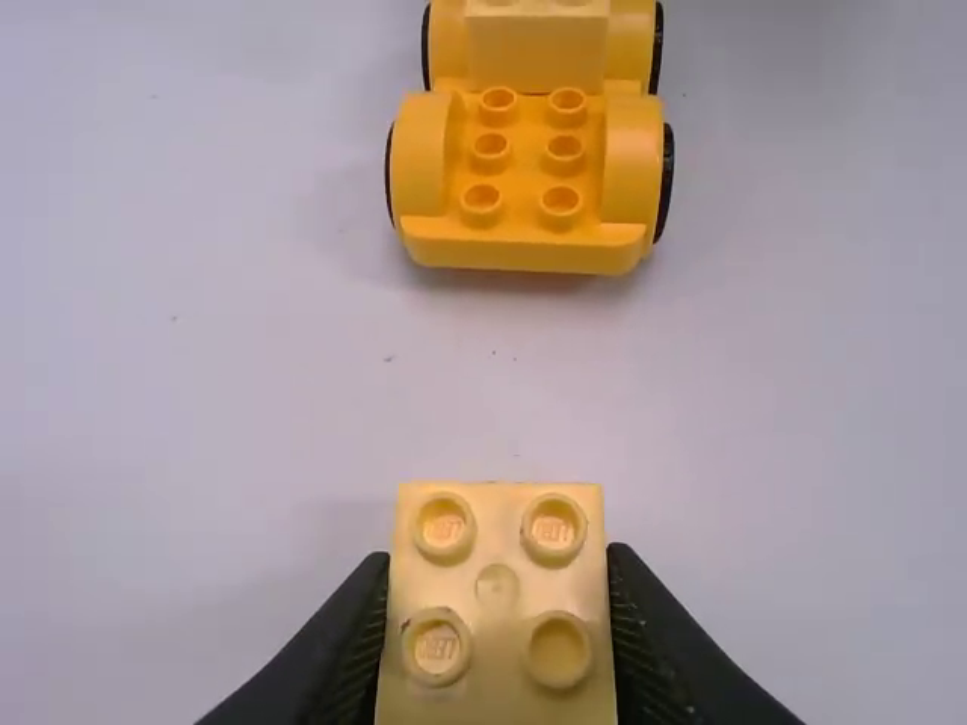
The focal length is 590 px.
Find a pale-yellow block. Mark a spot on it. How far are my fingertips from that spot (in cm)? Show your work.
Where the fingertips would meet: at (499, 582), depth: about 9.5 cm
Pale-yellow block: at (529, 46), depth: about 13.0 cm
Forward = object depth - fingertip depth = 13.0 - 9.5 = 3.5 cm
Right of the fingertips: about 0.7 cm
Down from the fingertips: about -10.6 cm
Straight-line distance = sqrt(forward^2 + right^2 + down^2) = sqrt(3.5^2 + 0.7^2 + (-10.6)^2) = 11.2 cm
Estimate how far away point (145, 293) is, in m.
0.143
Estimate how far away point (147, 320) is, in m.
0.138
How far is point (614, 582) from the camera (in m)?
0.081
